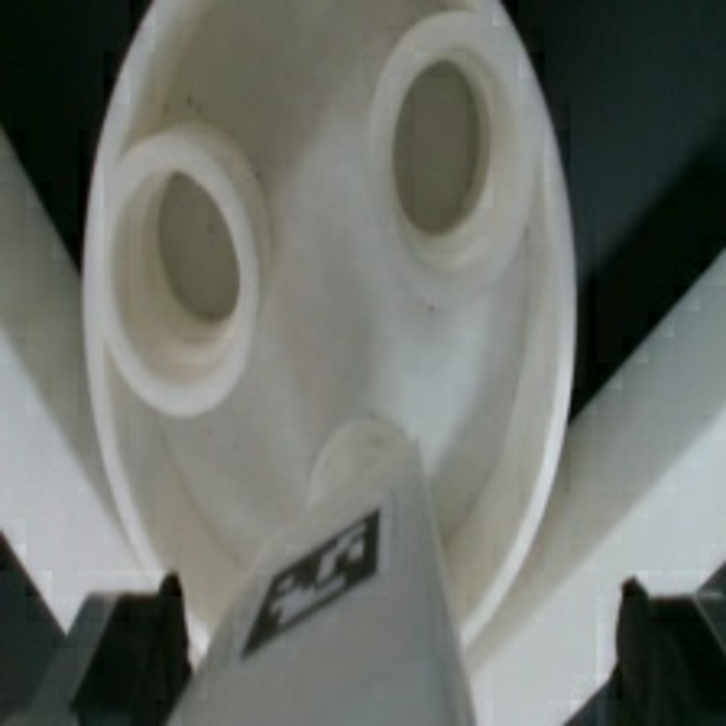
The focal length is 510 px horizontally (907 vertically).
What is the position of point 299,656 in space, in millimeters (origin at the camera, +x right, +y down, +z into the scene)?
(-9, 23, 71)

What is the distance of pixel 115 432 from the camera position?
0.366 ft

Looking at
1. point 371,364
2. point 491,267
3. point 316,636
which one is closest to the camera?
point 316,636

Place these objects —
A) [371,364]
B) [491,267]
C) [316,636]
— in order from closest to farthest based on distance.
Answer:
[316,636] → [491,267] → [371,364]

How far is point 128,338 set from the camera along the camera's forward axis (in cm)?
10.9

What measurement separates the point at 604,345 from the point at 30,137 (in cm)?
15.0

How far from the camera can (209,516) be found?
13.7cm

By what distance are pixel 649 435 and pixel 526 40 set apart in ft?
0.202

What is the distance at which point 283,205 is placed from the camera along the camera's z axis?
0.126 m

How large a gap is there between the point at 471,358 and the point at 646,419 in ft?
0.141

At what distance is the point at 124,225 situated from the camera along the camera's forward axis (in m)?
0.108

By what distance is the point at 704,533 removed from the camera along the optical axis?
117 millimetres

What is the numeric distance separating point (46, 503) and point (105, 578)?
0.051 ft

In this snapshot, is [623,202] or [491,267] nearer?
[491,267]

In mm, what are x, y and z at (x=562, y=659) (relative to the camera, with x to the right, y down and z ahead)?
(46, 41, 123)

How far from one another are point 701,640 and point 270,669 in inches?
2.38

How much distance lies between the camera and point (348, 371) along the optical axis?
0.439 feet

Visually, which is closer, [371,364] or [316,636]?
[316,636]

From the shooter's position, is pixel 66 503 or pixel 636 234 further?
pixel 636 234

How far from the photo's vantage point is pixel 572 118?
12.9 cm

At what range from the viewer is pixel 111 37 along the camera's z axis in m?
0.121

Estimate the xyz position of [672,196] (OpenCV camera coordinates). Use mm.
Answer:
(79, -24, 134)

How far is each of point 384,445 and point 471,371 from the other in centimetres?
2.5
